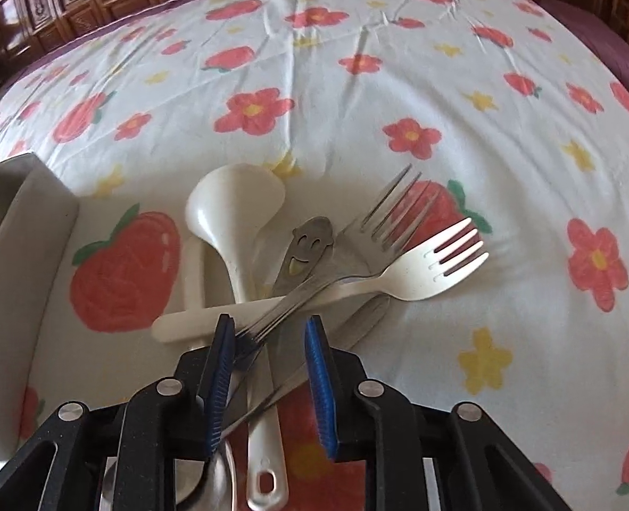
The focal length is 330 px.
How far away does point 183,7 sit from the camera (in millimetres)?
388

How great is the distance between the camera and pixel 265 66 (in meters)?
0.244

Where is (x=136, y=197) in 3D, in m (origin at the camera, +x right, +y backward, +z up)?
(-0.114, -0.187, 0.037)

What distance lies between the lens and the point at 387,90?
21.1cm

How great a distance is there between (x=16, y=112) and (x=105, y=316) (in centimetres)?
49.3

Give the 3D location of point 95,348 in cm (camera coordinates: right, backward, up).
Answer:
(-11.3, -14.0, -5.1)

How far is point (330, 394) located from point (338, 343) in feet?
0.175

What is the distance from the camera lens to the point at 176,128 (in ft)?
0.709

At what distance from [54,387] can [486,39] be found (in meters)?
0.457

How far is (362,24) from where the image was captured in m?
0.272

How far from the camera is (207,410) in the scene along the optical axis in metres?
0.072

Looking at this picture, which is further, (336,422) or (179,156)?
(179,156)

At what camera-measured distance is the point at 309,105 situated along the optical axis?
0.689ft

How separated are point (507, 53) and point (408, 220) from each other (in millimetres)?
242

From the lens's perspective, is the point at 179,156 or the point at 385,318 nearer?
the point at 385,318

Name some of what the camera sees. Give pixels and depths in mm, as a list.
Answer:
- smiley-handled spoon (308, 247): 155 mm
- tray (5, 270): 121 mm
- metal fork (389, 217): 160 mm
- white ladle spoon (236, 211): 146 mm
- metal spoon (214, 488): 107 mm
- white fork (427, 270): 141 mm

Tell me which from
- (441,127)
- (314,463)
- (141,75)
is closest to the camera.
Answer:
(314,463)

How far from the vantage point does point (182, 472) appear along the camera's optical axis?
11.0 cm
